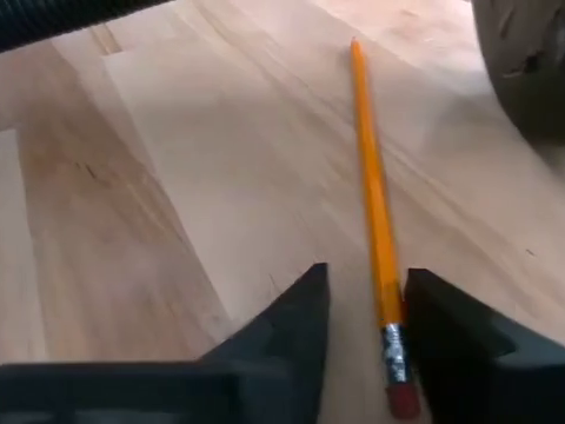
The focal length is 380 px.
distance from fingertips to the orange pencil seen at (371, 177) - 0.029 m
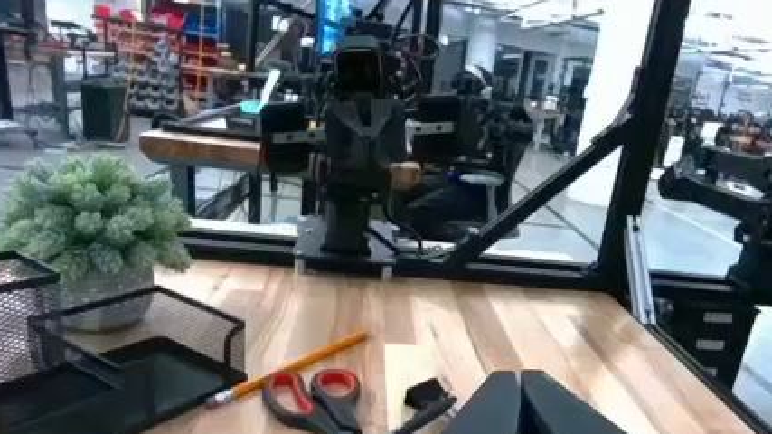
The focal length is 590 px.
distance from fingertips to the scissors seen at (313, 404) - 0.358 m
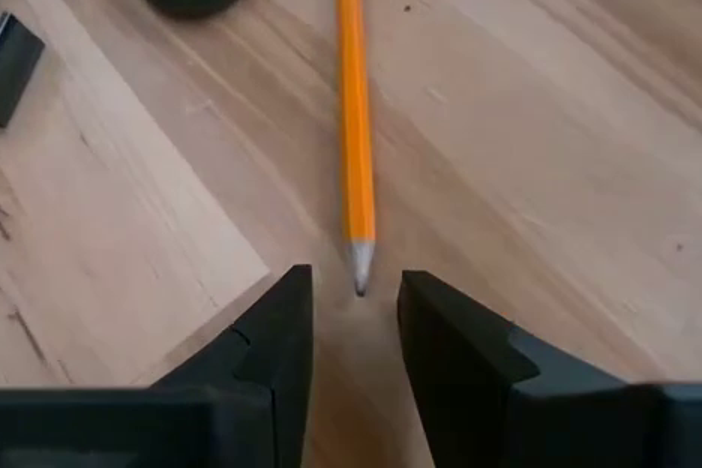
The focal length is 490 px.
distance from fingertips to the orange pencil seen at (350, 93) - 0.051 m
